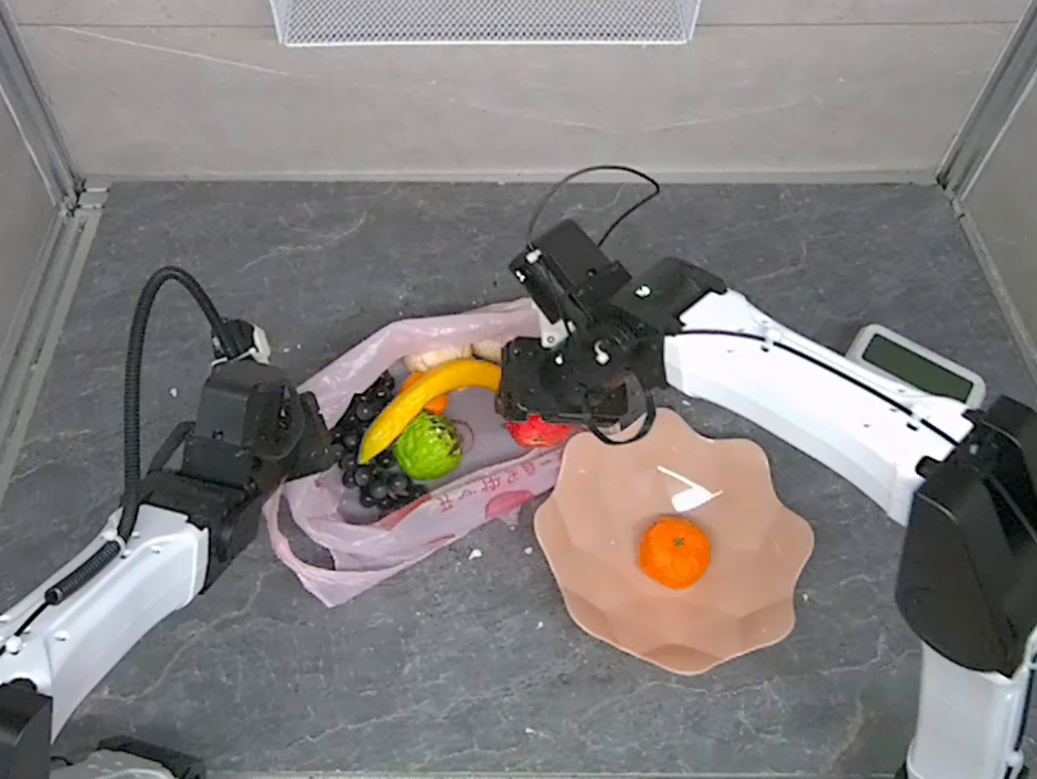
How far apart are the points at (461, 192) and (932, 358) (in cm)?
58.8
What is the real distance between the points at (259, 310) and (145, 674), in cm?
40.9
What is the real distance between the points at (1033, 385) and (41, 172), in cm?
125.1
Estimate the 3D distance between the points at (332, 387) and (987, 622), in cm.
58.6
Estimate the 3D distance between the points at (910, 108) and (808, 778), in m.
0.800
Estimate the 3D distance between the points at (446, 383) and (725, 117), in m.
0.533
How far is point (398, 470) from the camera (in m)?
0.935
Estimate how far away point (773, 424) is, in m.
0.578
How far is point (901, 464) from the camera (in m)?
0.500
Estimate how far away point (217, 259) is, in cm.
115.4
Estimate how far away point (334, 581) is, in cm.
81.8
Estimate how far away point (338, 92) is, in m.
1.160
